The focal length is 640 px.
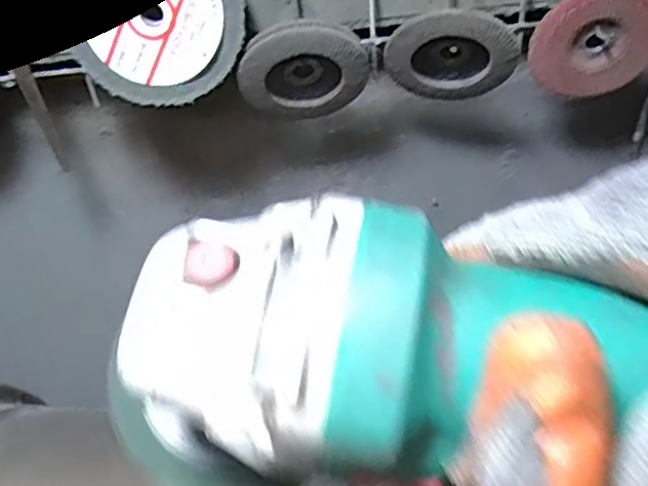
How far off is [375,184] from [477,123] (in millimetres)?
103

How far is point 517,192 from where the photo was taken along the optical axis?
59.6cm

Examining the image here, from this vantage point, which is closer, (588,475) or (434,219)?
(588,475)

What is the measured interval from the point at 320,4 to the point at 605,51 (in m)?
0.21

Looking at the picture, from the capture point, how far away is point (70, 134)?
21.58 inches

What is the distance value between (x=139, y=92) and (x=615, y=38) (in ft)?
1.10

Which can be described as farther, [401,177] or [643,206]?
[401,177]

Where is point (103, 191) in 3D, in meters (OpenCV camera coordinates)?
(-0.203, -0.048, 0.592)

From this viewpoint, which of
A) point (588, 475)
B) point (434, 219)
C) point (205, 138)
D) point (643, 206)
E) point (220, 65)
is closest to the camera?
point (588, 475)

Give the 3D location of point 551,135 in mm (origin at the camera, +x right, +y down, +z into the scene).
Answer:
(196, -92, 556)

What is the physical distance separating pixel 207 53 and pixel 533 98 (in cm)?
27.0

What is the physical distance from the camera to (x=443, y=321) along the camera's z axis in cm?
15.3

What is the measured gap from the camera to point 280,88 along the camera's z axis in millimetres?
476

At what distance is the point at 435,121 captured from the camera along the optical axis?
55.9 cm

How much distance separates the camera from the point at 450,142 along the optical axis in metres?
0.57

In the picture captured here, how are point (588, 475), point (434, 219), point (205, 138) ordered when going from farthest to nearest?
point (434, 219) → point (205, 138) → point (588, 475)

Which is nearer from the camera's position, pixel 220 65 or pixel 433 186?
pixel 220 65

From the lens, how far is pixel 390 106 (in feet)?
1.79

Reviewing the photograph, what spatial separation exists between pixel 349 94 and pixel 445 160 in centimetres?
14.2

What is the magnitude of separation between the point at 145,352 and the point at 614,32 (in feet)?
1.35

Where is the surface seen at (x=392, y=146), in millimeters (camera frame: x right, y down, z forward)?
(60, -86, 571)

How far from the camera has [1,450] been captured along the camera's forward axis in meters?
0.33

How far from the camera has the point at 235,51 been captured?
17.28 inches
